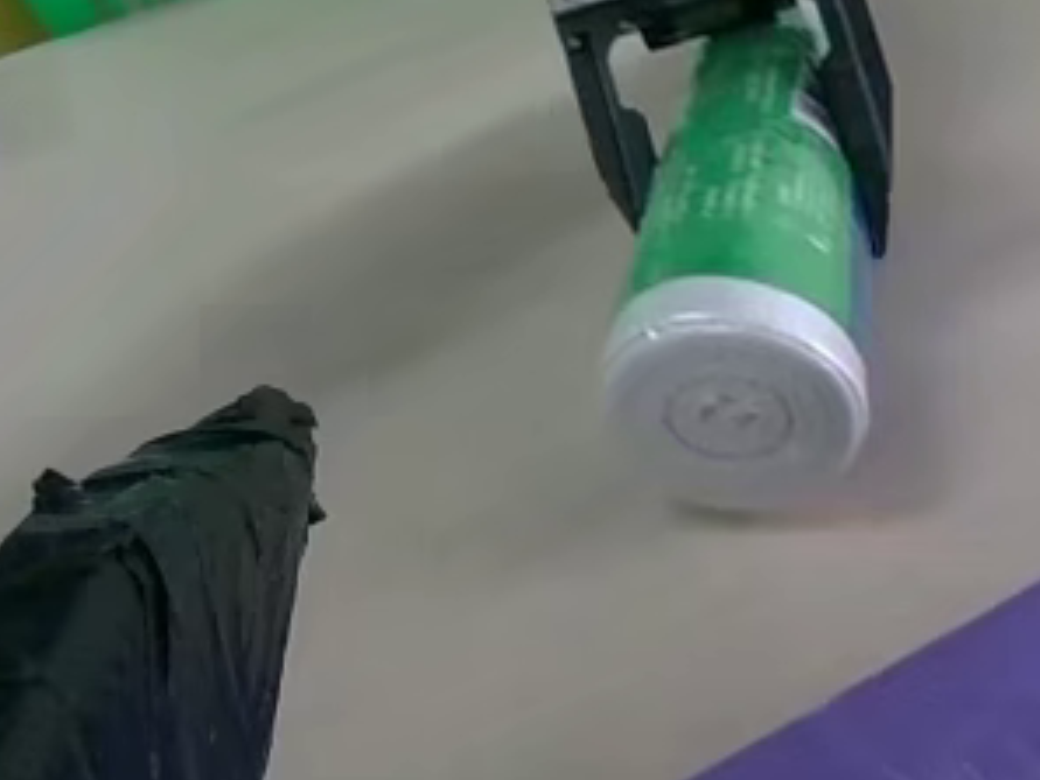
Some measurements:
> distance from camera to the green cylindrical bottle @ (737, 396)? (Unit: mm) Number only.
283
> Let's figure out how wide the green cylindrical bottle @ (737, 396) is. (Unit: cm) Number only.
5.1
